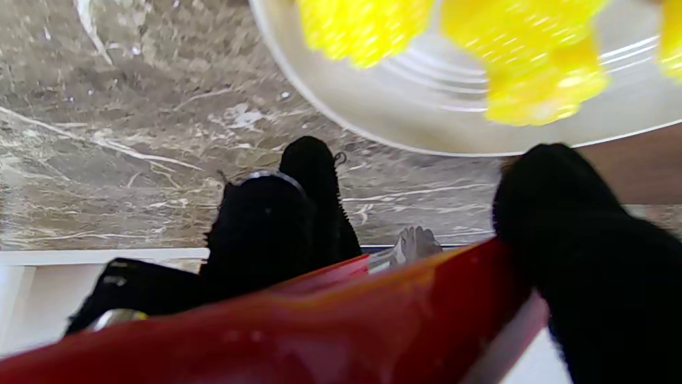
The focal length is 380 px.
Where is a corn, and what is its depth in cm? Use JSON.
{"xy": [362, 13], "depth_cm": 10.9}
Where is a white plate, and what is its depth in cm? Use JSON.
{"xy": [408, 102], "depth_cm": 20.0}
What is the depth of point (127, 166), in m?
0.303
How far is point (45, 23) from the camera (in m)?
0.170
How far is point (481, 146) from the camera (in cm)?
21.7
